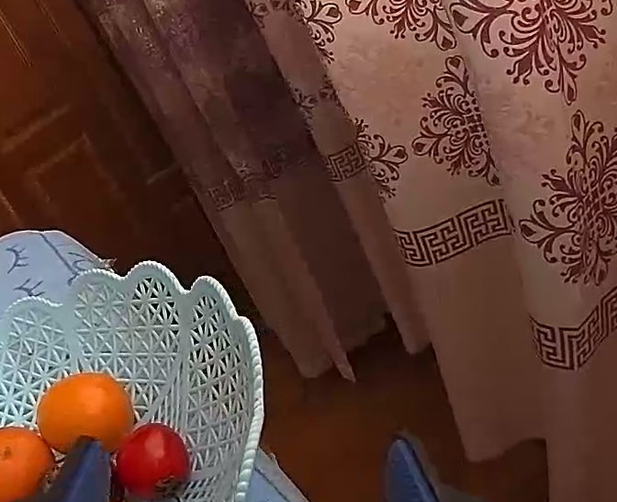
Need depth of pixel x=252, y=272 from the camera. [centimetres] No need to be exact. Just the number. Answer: 106
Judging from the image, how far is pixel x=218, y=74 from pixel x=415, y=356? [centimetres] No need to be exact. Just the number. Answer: 63
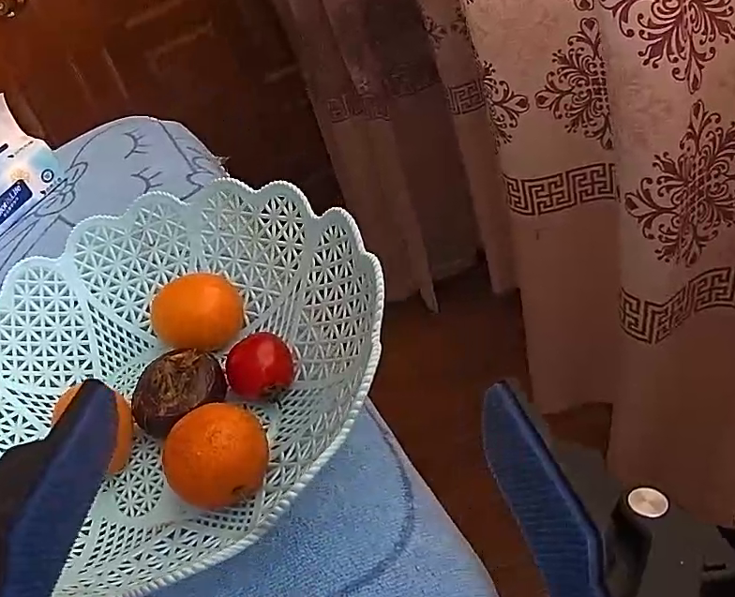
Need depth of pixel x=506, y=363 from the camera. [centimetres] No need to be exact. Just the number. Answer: 102
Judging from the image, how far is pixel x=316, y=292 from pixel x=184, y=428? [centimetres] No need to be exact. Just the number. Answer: 9
